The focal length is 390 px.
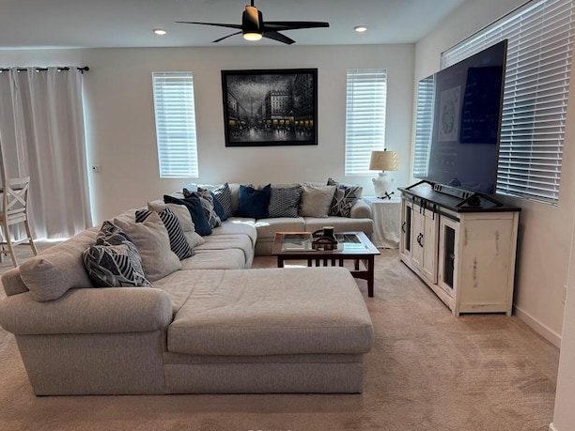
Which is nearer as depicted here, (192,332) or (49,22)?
(192,332)

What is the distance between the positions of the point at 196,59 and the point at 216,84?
0.41 m

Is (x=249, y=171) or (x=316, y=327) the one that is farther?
(x=249, y=171)

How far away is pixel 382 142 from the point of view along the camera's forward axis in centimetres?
543

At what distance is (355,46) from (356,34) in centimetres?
55

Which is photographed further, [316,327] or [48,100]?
[48,100]

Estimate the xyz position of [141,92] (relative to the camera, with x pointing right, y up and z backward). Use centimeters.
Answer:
(-201, 169, -530)

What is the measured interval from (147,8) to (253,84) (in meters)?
1.83

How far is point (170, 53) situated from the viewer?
17.0 feet

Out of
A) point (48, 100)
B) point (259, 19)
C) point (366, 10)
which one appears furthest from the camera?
point (48, 100)

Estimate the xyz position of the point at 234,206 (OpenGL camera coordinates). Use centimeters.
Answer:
(-69, 12, -502)

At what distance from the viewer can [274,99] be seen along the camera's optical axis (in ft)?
17.2

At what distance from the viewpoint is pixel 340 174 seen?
546cm

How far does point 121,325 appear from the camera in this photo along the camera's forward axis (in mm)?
1886

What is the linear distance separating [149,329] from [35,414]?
0.72 metres

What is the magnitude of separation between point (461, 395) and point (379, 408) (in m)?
0.46

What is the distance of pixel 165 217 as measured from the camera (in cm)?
295

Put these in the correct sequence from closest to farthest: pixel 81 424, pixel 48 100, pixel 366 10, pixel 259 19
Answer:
pixel 81 424, pixel 259 19, pixel 366 10, pixel 48 100

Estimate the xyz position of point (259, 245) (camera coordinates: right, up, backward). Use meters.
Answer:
(-0.33, -0.36, -4.60)

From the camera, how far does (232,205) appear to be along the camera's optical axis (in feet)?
16.4

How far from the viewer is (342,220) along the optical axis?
4602mm

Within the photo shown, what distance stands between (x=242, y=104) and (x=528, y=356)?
4300mm

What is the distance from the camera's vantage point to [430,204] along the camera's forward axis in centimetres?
338
